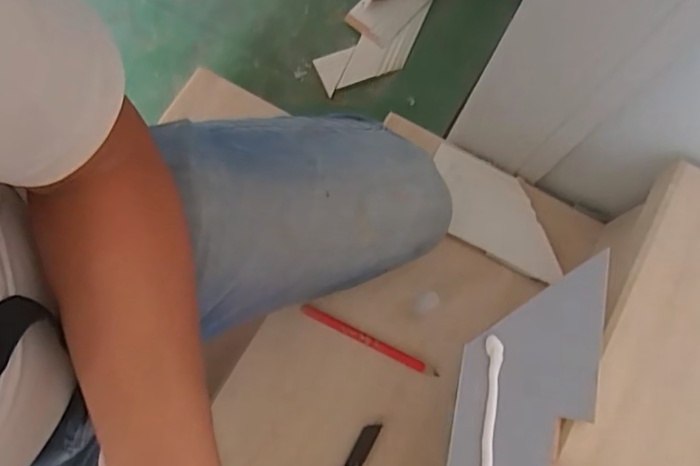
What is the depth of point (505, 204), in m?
0.639
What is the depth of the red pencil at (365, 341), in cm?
60.3
